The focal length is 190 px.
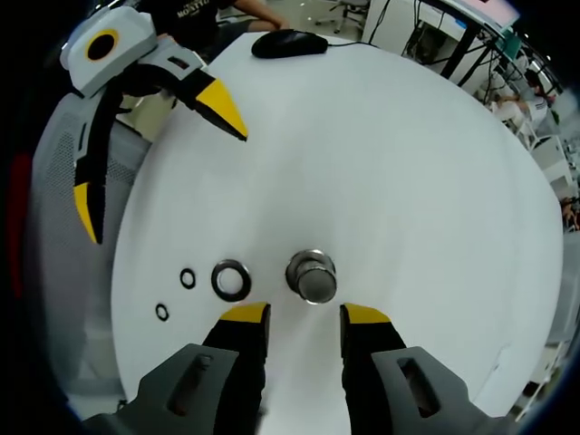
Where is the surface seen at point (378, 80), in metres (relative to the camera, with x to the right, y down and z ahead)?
(0.107, -0.183, 0.184)

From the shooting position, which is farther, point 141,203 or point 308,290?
point 141,203

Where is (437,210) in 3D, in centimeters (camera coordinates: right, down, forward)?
(13.8, -1.0, 15.2)

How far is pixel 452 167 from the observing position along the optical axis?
0.160 m

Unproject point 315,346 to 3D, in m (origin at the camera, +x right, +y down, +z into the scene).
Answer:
(0.016, 0.104, 0.134)

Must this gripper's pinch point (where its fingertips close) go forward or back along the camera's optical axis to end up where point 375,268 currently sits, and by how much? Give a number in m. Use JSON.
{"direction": "forward", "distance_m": 0.019}

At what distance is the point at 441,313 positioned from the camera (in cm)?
13.3

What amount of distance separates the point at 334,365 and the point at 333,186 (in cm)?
15.7

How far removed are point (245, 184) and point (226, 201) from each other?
0.022 m

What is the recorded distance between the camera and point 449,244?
5.73 inches

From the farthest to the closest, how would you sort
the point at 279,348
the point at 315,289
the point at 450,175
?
the point at 450,175 > the point at 279,348 > the point at 315,289

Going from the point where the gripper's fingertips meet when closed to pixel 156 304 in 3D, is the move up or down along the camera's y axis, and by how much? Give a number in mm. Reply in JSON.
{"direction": "down", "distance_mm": 22}

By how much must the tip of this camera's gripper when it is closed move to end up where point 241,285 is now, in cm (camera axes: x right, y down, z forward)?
(-4.8, -0.9, 1.9)

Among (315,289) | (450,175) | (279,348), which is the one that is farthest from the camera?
(450,175)

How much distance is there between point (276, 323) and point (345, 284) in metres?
0.064

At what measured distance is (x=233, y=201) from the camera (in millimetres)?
157

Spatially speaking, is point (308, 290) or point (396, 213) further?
point (396, 213)

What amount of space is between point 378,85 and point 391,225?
178 millimetres

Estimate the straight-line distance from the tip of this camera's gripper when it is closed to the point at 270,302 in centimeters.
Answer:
3.0

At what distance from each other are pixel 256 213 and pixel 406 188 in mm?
136

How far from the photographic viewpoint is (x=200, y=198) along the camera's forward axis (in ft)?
0.522

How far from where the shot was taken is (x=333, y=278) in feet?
0.267

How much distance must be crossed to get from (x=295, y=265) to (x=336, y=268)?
0.033 m

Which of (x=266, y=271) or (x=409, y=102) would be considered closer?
(x=266, y=271)

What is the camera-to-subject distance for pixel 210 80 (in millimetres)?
95

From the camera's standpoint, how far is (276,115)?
0.567 ft

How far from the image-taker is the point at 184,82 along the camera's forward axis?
88mm
